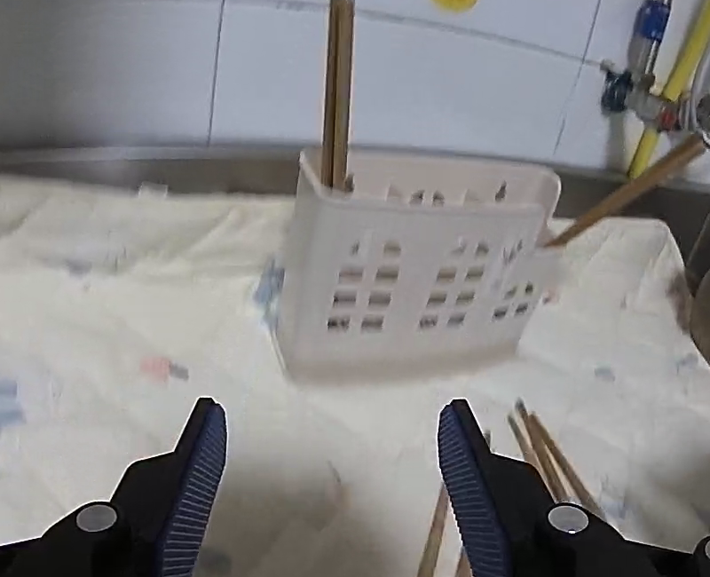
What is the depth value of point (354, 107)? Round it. Approximately 0.42 m
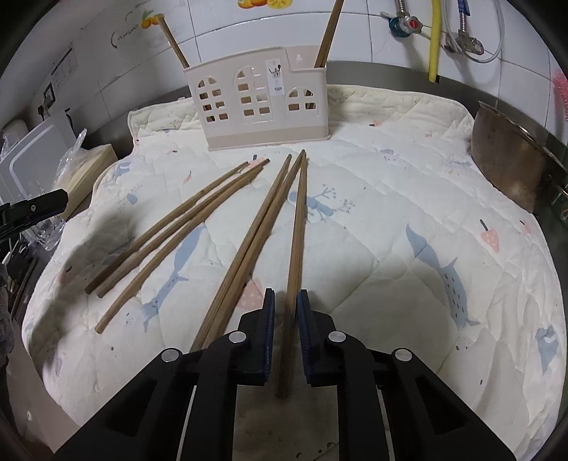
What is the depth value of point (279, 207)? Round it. Approximately 0.19 m
